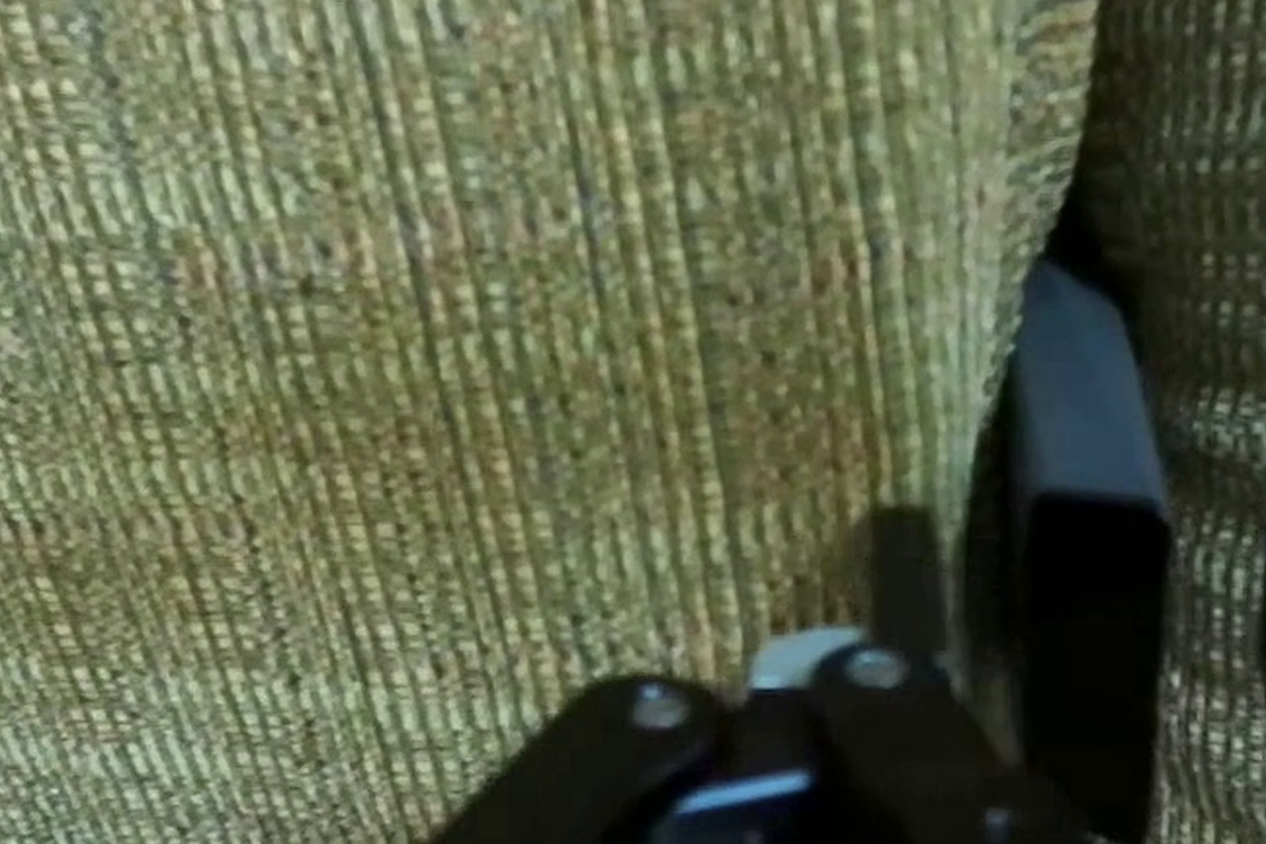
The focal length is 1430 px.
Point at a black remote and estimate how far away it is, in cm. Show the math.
Pixel: (1091, 526)
Endpoints: (1009, 552), (1171, 555)
Size in the image = √((1171 − 1009)² + (555 − 552)²) = 162 px
Actual size ≈ 1.8 cm
Distance from the camera = focal length × actual size / size in the image = 1430 × 1.8 / 162 = 15.9 cm
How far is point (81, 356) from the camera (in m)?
0.176
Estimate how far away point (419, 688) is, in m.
0.186
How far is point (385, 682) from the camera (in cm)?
18.7
